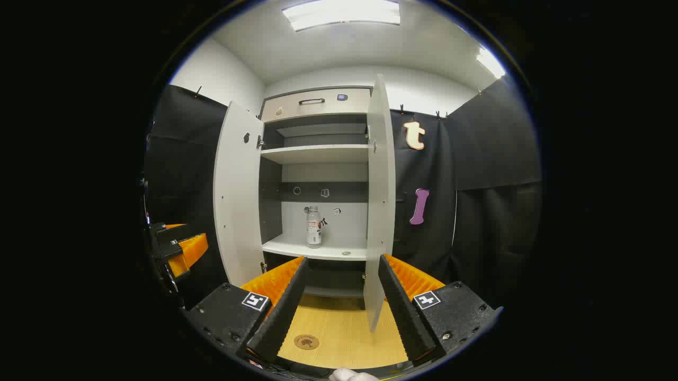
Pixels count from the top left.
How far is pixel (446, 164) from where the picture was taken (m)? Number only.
0.973
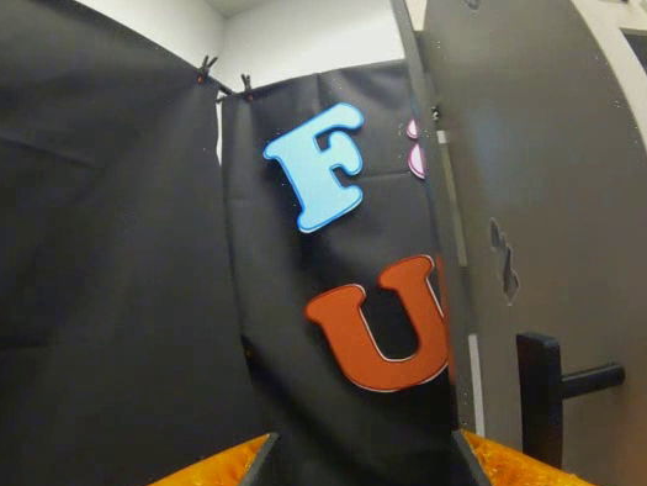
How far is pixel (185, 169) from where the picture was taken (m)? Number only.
0.852
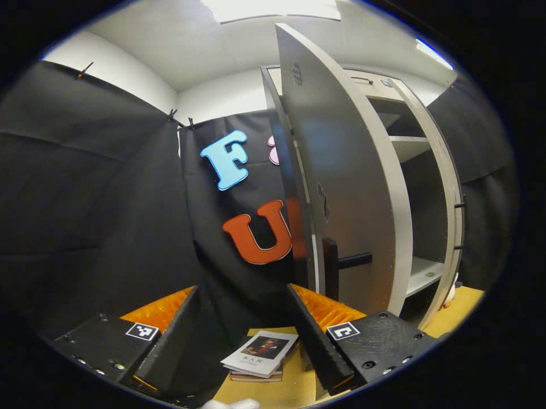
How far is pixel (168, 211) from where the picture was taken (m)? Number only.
0.707
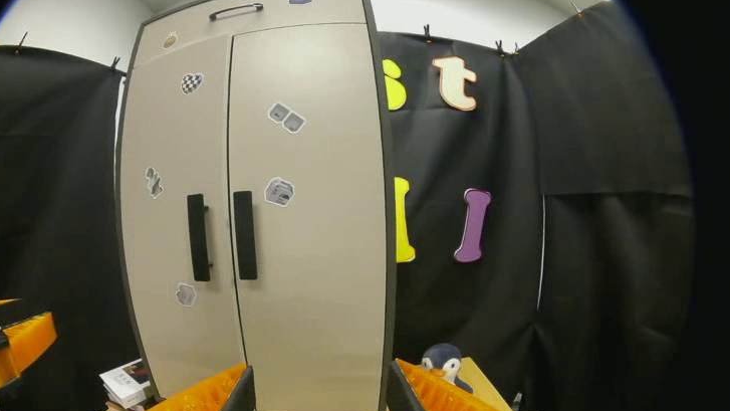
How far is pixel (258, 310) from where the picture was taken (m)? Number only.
0.437
